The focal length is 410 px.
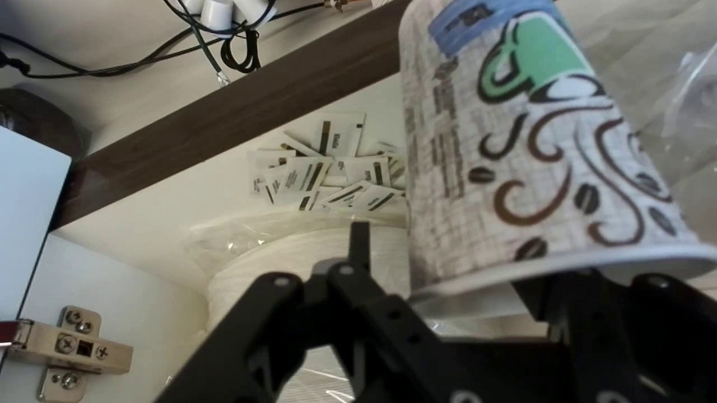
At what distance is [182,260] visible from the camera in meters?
0.309

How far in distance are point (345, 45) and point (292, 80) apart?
3.4cm

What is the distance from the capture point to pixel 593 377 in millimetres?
74

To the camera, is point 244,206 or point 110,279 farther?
point 110,279

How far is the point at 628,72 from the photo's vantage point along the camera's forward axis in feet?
0.531

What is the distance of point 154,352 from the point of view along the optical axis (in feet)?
0.973

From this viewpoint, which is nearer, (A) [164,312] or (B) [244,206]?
(B) [244,206]

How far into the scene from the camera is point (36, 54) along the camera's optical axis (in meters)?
0.840

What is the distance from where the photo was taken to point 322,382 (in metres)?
0.219

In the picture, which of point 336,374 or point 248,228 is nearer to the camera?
point 336,374

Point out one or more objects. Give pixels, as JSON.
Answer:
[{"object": "paper cup", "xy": [520, 167]}]

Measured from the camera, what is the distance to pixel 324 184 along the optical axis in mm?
250

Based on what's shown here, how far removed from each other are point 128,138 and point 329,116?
0.154 m

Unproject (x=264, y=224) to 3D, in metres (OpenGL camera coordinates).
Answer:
(-0.064, -0.014, -0.275)

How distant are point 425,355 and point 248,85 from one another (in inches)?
8.09

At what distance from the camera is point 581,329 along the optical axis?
0.090 meters

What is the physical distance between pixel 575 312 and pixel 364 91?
0.140 metres

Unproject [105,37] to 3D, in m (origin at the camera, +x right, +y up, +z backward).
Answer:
(-0.520, 0.337, -0.836)
